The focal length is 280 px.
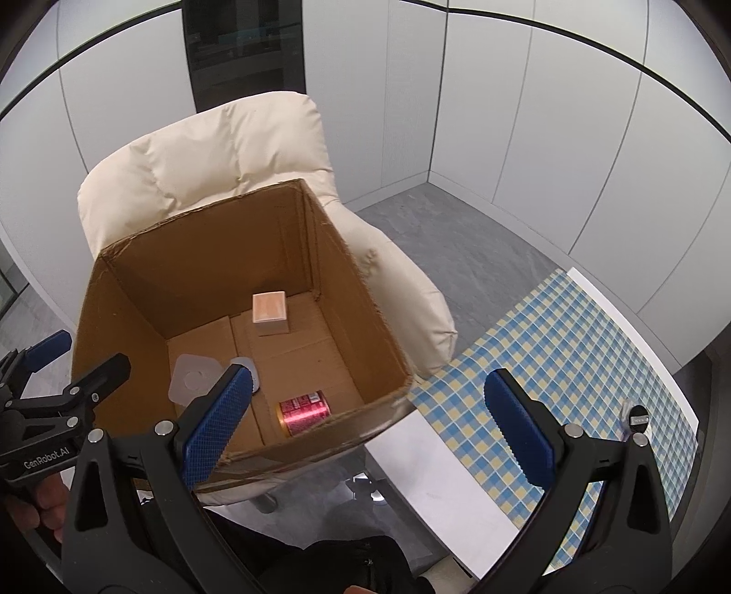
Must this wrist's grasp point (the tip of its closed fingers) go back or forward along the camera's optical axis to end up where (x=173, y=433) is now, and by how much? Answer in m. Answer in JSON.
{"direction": "back", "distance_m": 0.070}

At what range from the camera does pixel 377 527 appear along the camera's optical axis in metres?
0.527

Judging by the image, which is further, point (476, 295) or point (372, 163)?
point (372, 163)

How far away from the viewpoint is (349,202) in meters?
1.272

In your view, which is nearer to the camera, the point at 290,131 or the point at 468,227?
the point at 290,131

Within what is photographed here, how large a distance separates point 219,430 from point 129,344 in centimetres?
33.0

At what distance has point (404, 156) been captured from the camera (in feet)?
4.262

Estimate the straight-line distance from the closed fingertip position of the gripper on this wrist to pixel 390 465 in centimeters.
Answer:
22.3

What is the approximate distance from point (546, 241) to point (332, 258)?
1.225m

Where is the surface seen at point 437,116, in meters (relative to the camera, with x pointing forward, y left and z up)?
(1.240, -0.374, 0.892)

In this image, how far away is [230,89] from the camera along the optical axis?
60.4 cm

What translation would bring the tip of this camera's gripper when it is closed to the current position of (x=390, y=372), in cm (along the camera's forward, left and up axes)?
(9.7, -1.9, -3.4)

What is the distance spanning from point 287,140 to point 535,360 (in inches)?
21.64

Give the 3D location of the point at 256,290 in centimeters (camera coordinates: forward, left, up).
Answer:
(42.1, 17.2, -0.5)

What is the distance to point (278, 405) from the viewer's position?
303 mm

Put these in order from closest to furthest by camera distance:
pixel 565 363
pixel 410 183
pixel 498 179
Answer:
pixel 565 363 → pixel 498 179 → pixel 410 183

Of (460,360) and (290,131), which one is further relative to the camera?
(290,131)

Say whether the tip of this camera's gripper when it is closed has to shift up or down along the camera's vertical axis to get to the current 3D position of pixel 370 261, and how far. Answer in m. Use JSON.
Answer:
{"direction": "up", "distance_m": 0.075}

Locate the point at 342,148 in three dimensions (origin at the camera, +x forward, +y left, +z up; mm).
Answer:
(1043, 97, 567)

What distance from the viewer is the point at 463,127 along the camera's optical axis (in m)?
1.165

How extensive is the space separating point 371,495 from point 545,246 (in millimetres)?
1259

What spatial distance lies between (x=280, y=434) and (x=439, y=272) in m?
0.905

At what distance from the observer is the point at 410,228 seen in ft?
4.146

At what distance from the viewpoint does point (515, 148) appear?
1015 mm

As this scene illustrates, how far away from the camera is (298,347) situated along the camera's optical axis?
1.353 ft

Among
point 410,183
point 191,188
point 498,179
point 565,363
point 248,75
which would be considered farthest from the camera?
point 410,183

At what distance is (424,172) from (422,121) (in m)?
0.328
